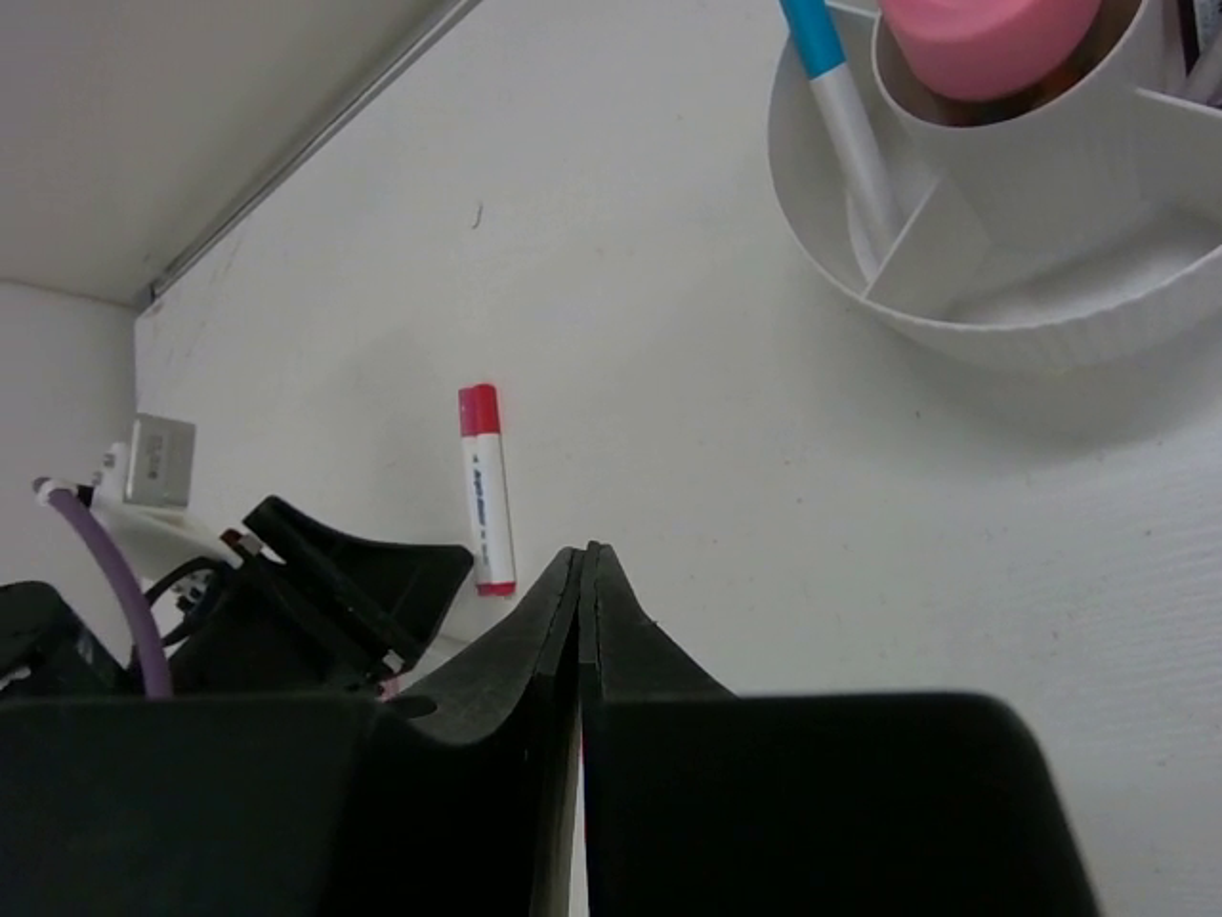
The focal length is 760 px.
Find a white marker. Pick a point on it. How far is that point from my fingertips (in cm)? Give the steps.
Where the fingertips would meet: pixel (588, 561), depth ≈ 14.9 cm
White marker: pixel (478, 402), depth ≈ 44.0 cm
Ahead = object depth - fingertip depth = 44.0 - 14.9 = 29.1 cm
Right of the fingertips ≈ -7.4 cm
Down from the fingertips ≈ -5.5 cm
Distance = sqrt(ahead^2 + right^2 + down^2) = sqrt(29.1^2 + (-7.4)^2 + (-5.5)^2) = 30.5 cm
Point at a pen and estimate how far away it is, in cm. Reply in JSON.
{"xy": [816, 39], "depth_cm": 23.0}
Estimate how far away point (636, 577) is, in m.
0.37
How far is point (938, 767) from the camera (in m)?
0.03
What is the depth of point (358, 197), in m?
0.55
